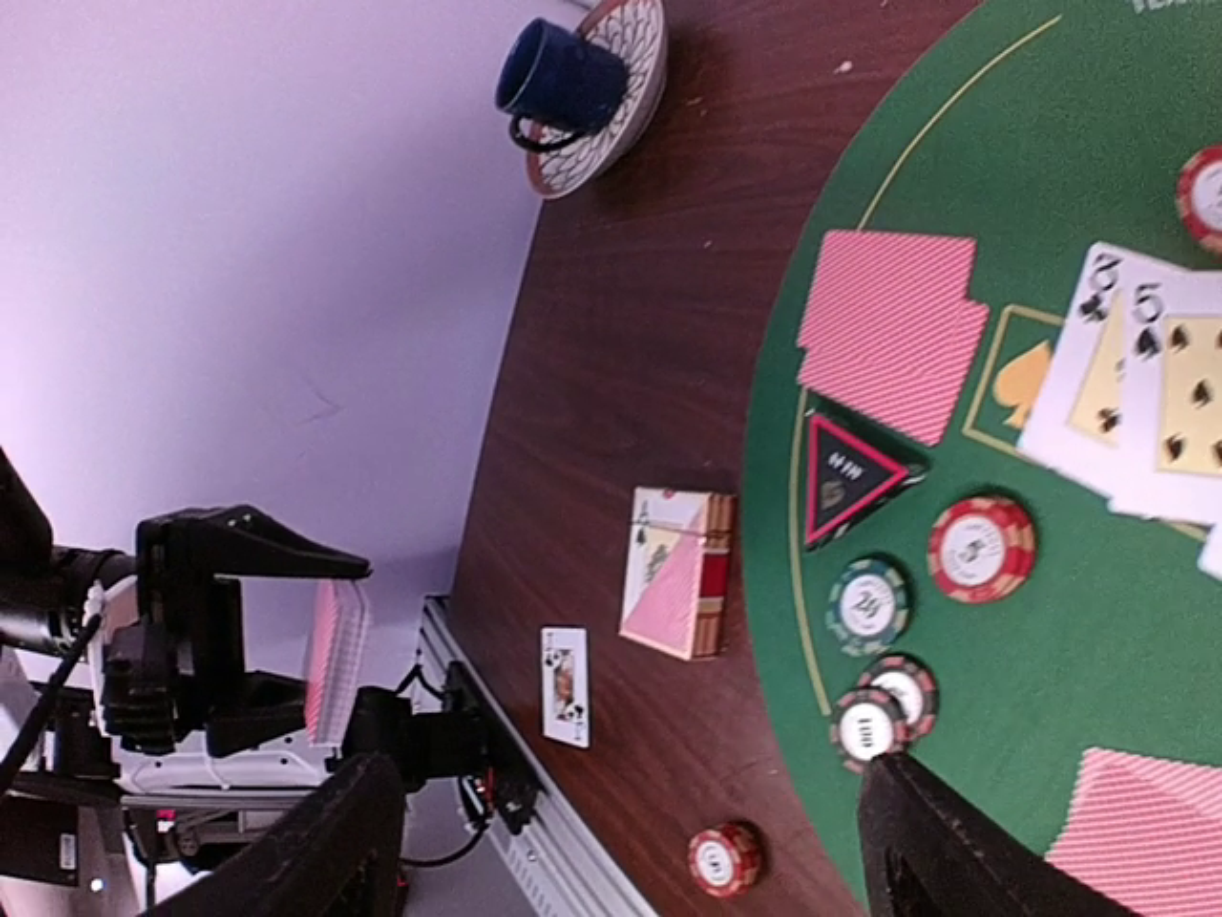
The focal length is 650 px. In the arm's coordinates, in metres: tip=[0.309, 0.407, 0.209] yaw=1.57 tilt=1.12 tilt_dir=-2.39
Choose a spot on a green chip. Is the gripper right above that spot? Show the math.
Green chip: pixel (867, 602)
Spot straight below the gripper: (1047, 681)
Gap right in the image ≈ -0.076 m
Gap up in the image ≈ 0.040 m
Image right, in the arm's axes = (cos(yaw), sin(yaw)) = (cos(1.57), sin(1.57)) = (0.001, 1.000)
Image up, in the arm's axes = (-sin(yaw), cos(yaw)) = (-1.000, 0.001)
Move = gap right × image right + gap up × image up = -0.076 × (0.001, 1.000) + 0.040 × (-1.000, 0.001) = (-0.040, -0.076) m
Goal = tip + move = (0.309, 0.407) + (-0.040, -0.076) = (0.269, 0.331) m
Length of the move = √((-0.040)² + (-0.076)²) = 0.086 m
Lined up (within 0.02 m)? 0.086 ≥ 0.02, so no
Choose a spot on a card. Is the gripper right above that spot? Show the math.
Card: pixel (566, 667)
Spot straight below the gripper: (1047, 681)
Gap right in the image ≈ -0.347 m
Gap up in the image ≈ 0.015 m
Image right, in the arm's axes = (cos(yaw), sin(yaw)) = (cos(1.57), sin(1.57)) = (0.001, 1.000)
Image up, in the arm's axes = (-sin(yaw), cos(yaw)) = (-1.000, 0.001)
Move = gap right × image right + gap up × image up = -0.347 × (0.001, 1.000) + 0.015 × (-1.000, 0.001) = (-0.015, -0.347) m
Goal = tip + move = (0.309, 0.407) + (-0.015, -0.347) = (0.294, 0.060) m
Length of the move = √((-0.015)² + (-0.347)²) = 0.347 m
Lined up (within 0.02 m)? 0.347 ≥ 0.02, so no
